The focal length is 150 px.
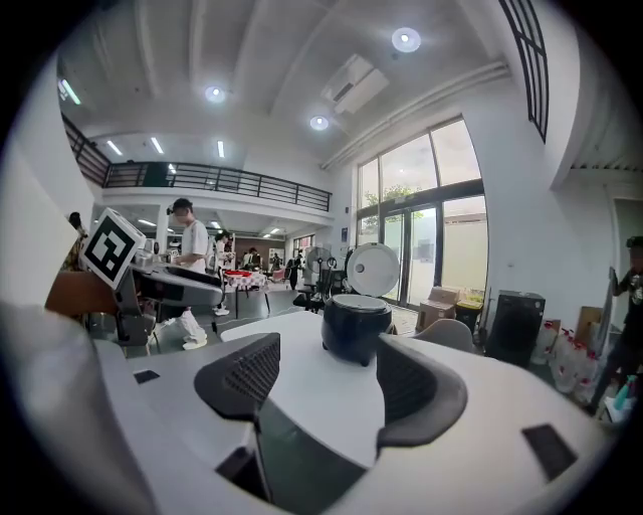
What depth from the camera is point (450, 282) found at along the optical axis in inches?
106.64

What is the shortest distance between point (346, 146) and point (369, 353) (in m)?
5.986

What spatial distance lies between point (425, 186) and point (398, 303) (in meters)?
3.089

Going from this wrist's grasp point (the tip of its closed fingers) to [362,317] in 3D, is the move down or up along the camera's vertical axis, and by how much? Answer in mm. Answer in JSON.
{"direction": "down", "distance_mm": 155}

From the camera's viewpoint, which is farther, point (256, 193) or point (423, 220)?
point (256, 193)

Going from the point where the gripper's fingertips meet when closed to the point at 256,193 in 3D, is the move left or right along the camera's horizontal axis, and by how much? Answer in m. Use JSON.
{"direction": "left", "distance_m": 2.360}

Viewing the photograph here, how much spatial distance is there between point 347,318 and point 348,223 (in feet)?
16.180

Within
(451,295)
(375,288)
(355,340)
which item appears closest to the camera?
(355,340)

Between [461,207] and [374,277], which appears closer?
[374,277]

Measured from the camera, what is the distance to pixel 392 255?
0.734m

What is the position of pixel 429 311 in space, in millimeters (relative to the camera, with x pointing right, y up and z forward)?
(1793, -857, 2243)

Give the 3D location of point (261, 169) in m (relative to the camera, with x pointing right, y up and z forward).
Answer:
(-2.259, 3.296, 4.774)

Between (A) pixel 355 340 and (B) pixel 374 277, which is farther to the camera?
(B) pixel 374 277

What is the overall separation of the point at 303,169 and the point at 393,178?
11.413 feet

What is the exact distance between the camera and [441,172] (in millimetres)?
2792

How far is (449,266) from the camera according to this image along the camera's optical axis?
2.750 metres

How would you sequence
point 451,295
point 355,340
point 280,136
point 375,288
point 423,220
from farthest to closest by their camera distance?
point 280,136
point 423,220
point 451,295
point 375,288
point 355,340

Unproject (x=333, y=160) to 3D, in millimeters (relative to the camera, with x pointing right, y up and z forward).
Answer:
(332, 3964, 5361)

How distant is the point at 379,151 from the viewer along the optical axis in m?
4.321

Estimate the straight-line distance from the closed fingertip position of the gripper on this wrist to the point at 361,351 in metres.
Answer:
0.525

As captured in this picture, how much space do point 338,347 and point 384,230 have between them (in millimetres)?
4271

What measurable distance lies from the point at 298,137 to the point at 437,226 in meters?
5.776

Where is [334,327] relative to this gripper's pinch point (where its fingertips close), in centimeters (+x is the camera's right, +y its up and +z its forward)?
(4.5, -21.2, 47.6)

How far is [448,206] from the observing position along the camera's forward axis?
2.748 metres

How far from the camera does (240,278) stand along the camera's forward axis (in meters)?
2.700

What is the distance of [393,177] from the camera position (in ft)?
13.174

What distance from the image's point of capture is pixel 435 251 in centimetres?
303.3
